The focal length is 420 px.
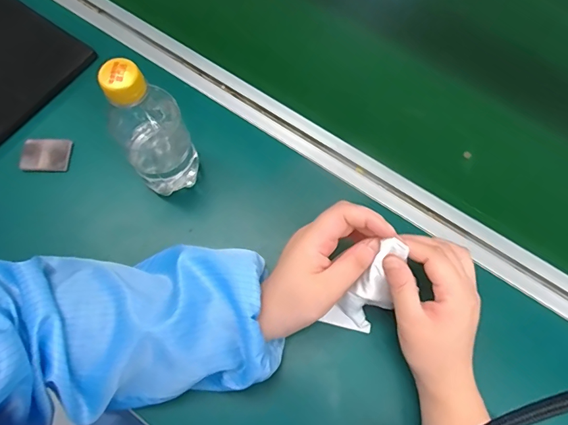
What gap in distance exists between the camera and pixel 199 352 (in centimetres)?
32.5

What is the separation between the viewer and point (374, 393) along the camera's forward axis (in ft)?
1.24

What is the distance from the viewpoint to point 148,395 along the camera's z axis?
1.150ft

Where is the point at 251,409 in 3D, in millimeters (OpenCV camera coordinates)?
(-29, 176, 375)

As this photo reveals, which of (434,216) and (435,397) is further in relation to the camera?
(434,216)

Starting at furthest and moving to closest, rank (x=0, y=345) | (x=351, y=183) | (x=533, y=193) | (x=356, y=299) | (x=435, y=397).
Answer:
(x=533, y=193) > (x=351, y=183) > (x=356, y=299) > (x=435, y=397) > (x=0, y=345)

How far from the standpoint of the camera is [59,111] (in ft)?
1.57

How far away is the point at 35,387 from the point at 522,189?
0.52m

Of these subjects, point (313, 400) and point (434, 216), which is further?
point (434, 216)

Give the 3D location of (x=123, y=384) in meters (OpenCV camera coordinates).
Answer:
(-0.132, 0.142, 0.348)

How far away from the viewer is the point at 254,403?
1.233ft

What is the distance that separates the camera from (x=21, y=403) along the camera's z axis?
311mm

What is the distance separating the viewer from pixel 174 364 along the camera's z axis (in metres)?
0.32

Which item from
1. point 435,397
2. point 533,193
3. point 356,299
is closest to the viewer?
point 435,397

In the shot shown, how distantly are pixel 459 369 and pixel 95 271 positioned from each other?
30.1cm

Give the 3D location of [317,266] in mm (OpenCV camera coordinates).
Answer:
(26, 42, 326)

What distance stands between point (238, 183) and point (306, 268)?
196 millimetres

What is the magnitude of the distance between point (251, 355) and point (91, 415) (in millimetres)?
142

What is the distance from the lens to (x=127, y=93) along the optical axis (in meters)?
0.30

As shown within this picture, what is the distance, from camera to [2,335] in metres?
0.28

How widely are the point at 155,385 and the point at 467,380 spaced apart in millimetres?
249

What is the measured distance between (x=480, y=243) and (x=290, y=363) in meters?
0.23
